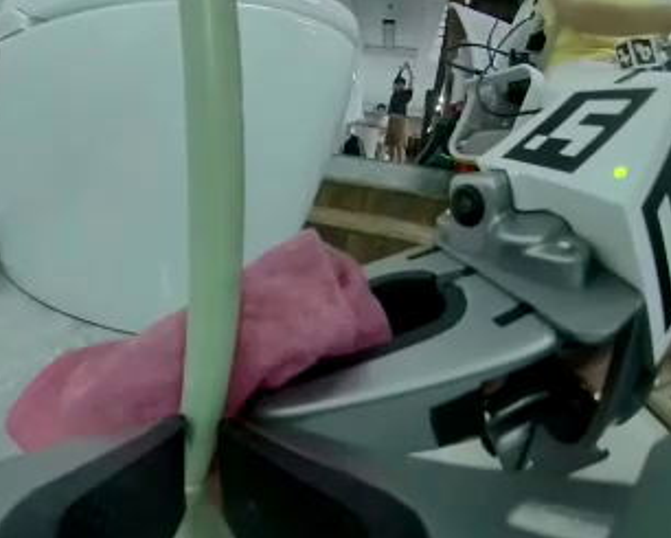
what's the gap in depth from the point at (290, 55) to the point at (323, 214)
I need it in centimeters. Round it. about 77 centimeters
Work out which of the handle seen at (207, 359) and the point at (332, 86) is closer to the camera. the handle seen at (207, 359)
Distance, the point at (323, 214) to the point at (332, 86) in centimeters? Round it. about 72 centimeters
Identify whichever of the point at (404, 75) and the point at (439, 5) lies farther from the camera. the point at (404, 75)
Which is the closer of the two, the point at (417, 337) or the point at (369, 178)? the point at (417, 337)
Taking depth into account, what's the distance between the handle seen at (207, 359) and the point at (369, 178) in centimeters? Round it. about 125 centimeters
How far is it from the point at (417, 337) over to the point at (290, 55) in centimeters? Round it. about 32 centimeters
